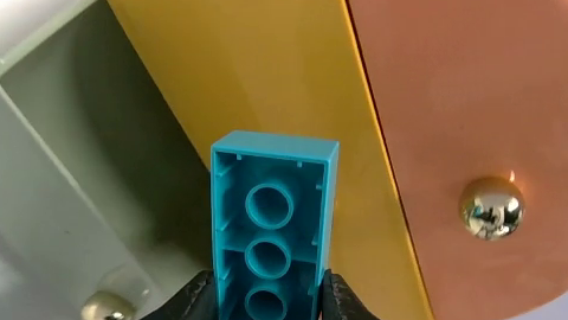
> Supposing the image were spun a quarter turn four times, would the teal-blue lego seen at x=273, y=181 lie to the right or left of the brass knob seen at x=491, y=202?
left
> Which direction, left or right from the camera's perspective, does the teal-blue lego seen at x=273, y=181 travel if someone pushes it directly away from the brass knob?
left
